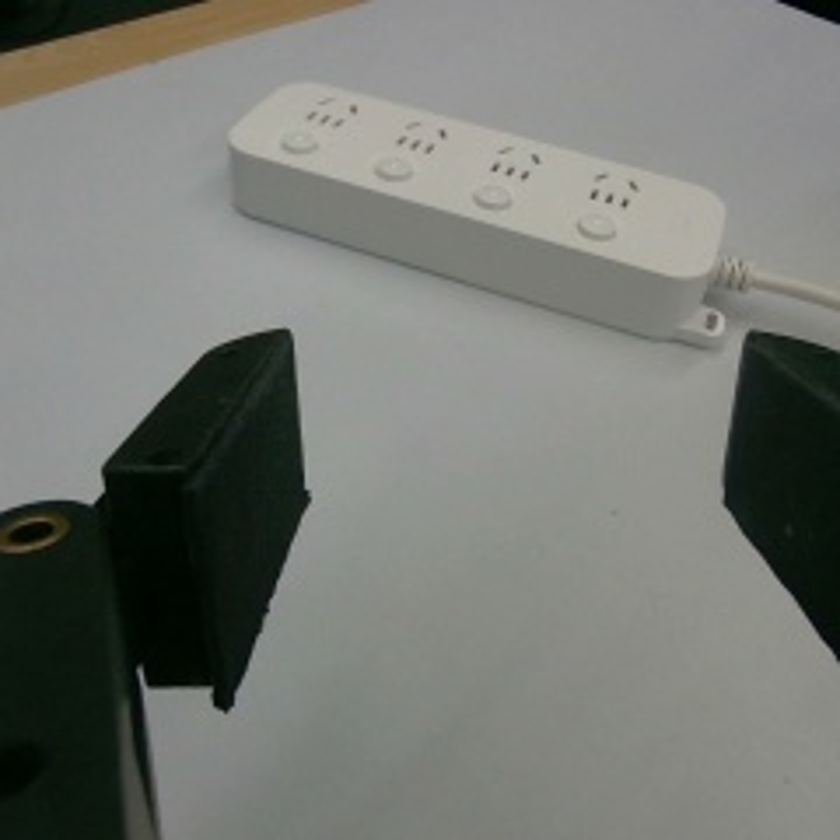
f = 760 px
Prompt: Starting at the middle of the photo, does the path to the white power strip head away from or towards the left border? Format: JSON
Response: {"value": "away from"}

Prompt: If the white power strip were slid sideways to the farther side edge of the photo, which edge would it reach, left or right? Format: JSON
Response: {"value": "left"}

